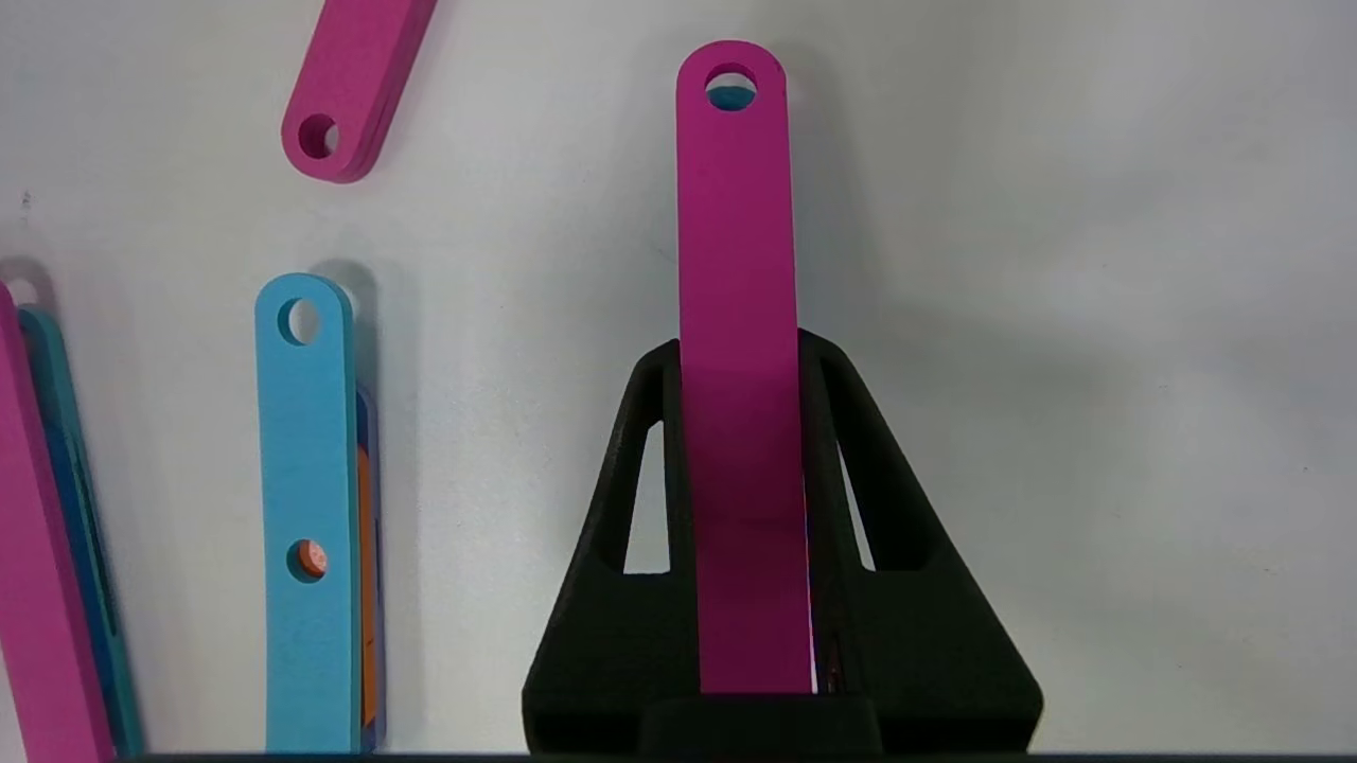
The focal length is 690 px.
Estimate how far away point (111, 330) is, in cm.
16.0
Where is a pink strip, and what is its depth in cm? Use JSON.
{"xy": [734, 265], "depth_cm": 12.1}
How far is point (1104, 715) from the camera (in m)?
0.132
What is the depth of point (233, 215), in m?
0.153
